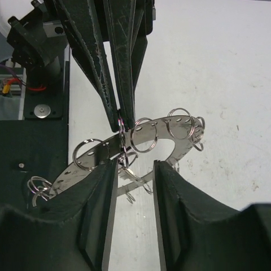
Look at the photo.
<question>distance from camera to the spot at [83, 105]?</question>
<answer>485 mm</answer>
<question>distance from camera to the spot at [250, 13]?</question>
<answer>663 mm</answer>
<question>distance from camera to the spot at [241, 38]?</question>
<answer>620 mm</answer>
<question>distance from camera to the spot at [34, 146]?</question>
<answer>436 mm</answer>
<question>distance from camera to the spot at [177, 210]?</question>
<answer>87 mm</answer>
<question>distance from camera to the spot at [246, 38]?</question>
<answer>624 mm</answer>
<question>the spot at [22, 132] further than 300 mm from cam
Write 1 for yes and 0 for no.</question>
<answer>1</answer>
